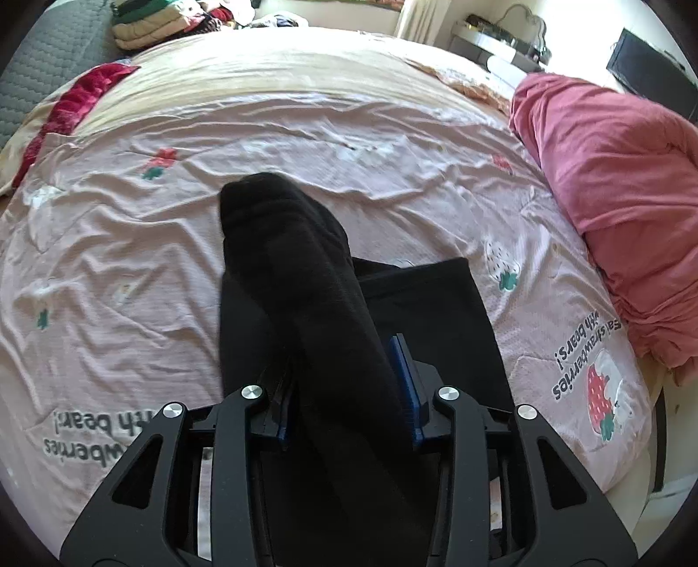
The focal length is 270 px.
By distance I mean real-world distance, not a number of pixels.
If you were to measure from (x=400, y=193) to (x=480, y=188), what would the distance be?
15.6cm

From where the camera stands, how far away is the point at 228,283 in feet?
0.75

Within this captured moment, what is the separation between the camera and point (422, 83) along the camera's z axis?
0.61 metres

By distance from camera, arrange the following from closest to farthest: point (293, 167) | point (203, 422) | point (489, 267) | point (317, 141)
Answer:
point (203, 422)
point (489, 267)
point (293, 167)
point (317, 141)

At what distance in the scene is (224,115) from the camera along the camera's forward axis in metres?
0.35

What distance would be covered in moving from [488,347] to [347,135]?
0.35 meters

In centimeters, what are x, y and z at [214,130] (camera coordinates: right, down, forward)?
(-21.0, -23.1, 33.7)

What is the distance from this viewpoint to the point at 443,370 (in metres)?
0.21

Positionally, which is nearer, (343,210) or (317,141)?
(343,210)

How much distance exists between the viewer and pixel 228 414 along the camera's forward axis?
0.217 ft

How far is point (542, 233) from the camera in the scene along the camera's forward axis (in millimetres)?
350

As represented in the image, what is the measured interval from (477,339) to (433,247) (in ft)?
0.38

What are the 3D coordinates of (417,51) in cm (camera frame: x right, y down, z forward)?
(32.6, -106.3, 89.6)

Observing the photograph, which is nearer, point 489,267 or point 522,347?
point 522,347

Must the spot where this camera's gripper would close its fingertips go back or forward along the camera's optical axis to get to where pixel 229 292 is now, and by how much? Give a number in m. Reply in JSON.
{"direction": "forward", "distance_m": 0.094}

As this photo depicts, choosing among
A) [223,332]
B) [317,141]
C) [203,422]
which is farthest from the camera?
[317,141]

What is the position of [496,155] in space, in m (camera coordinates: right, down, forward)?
(0.298, -0.248, 0.442)

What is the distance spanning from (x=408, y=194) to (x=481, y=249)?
114 millimetres

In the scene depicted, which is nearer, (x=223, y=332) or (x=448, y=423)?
(x=448, y=423)

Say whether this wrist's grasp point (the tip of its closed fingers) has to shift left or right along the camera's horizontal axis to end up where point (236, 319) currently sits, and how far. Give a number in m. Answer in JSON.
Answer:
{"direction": "left", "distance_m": 0.094}

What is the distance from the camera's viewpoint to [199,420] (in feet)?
0.22

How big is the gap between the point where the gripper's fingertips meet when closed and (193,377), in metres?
0.15

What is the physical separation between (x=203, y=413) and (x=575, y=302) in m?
0.44

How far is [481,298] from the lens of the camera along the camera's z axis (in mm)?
244

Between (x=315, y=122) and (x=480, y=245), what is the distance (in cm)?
31.0

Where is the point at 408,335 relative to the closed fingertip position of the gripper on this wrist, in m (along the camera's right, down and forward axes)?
(0.052, 0.015, 0.093)

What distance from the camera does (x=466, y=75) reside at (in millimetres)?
791
